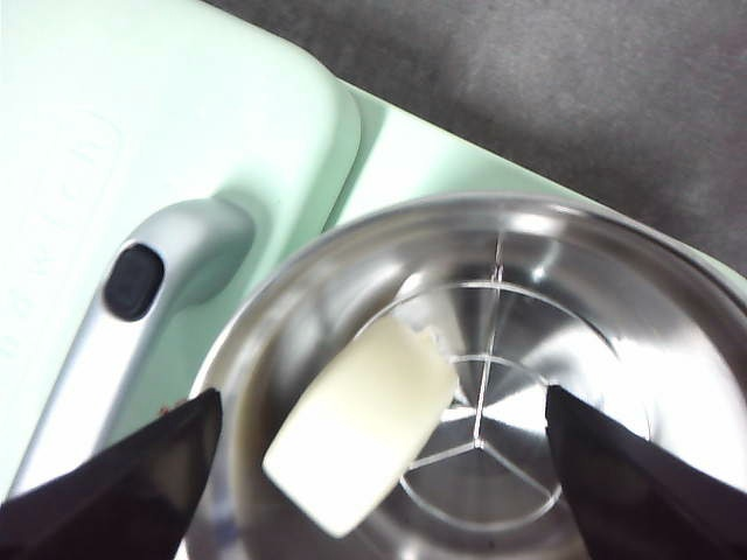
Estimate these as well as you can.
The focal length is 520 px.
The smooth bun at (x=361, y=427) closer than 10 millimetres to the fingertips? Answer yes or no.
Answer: no
